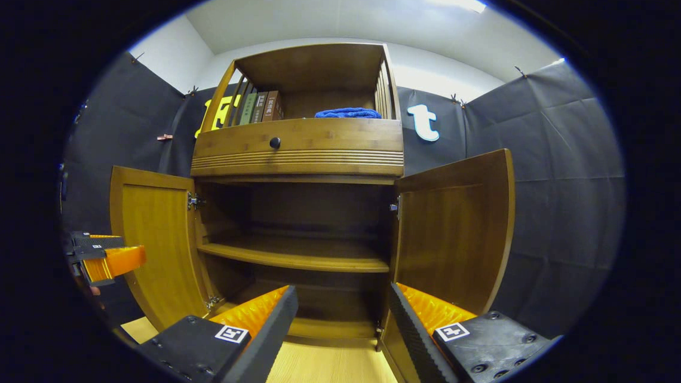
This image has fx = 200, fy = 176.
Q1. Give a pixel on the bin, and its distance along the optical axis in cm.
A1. I can't find the bin in this picture.

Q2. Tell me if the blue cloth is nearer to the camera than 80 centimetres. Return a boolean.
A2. true

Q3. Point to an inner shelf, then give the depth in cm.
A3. <295, 255>, 49 centimetres

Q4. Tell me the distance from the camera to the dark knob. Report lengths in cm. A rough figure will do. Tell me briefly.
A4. 41 centimetres, roughly.

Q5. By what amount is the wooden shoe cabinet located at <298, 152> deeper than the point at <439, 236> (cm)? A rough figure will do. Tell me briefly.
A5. Something like 19 centimetres.

